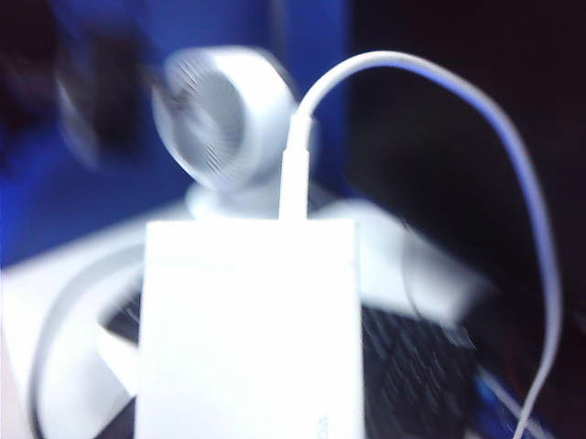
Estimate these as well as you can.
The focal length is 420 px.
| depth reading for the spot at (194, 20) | 660 mm |
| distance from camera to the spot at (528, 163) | 325 mm |
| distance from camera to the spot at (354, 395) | 79 mm |
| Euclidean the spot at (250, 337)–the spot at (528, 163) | 314 mm |
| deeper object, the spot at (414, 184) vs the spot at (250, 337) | the spot at (414, 184) |
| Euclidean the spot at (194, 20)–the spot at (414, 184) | 455 mm |
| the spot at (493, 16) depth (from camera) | 295 mm |
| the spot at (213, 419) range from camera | 79 mm |
